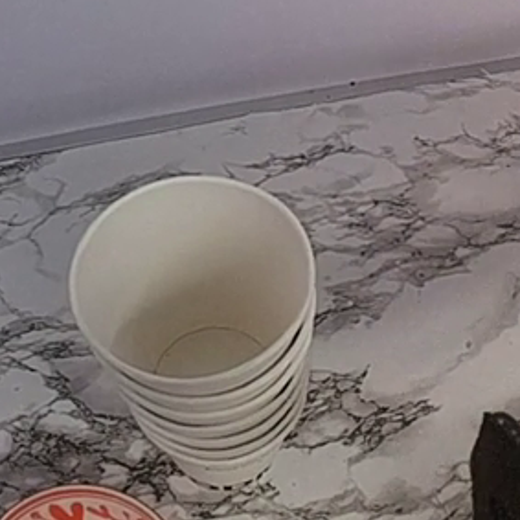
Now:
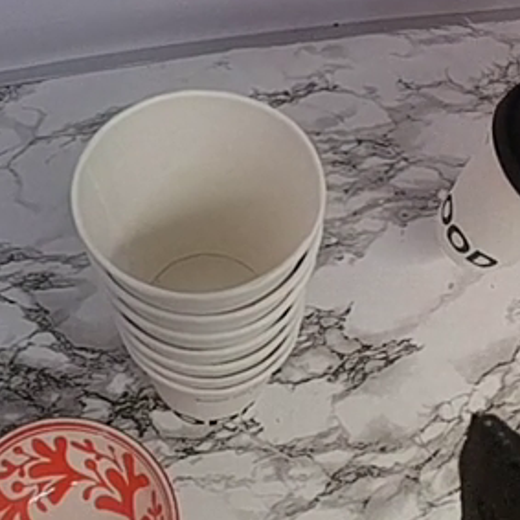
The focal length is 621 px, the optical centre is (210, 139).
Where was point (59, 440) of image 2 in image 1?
[76, 505]
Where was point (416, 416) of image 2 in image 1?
[433, 476]
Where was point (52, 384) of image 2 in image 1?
[71, 450]
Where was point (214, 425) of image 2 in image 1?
[229, 490]
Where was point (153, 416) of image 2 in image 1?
[170, 481]
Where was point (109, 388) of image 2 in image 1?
[127, 454]
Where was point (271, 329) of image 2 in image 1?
[273, 403]
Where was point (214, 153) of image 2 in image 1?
[212, 234]
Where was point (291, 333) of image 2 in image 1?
[295, 404]
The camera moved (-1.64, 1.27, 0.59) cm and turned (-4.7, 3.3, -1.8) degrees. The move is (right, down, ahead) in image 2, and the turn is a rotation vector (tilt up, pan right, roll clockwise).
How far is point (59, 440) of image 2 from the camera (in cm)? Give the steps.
Match in image 1: (76, 505)
Lens distortion: too large to triangulate
Estimated depth ≈ 30.8 cm
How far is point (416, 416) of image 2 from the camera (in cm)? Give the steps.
Match in image 1: (433, 476)
Lens distortion: too large to triangulate
Estimated depth ≈ 35.6 cm
